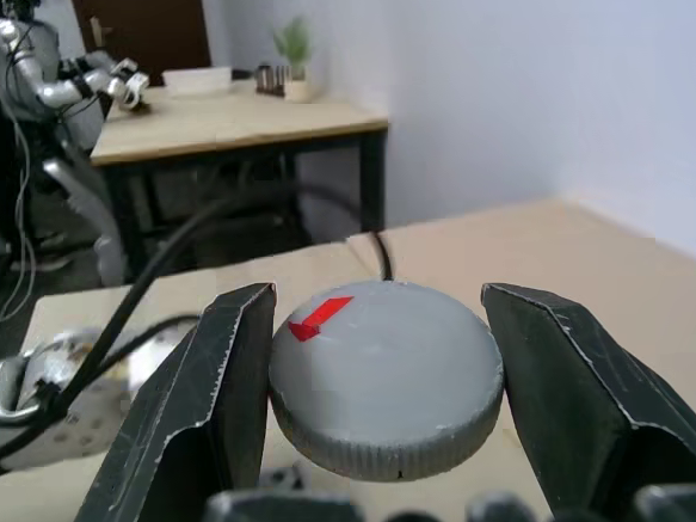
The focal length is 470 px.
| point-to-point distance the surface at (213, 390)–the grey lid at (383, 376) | 3.4 centimeters. |
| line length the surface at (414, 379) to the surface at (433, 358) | 0.7 centimeters. |
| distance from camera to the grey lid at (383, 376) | 8.6 centimeters. |
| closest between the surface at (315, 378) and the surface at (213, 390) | The surface at (213, 390). |
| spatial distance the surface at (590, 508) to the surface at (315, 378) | 4.7 centimeters. |
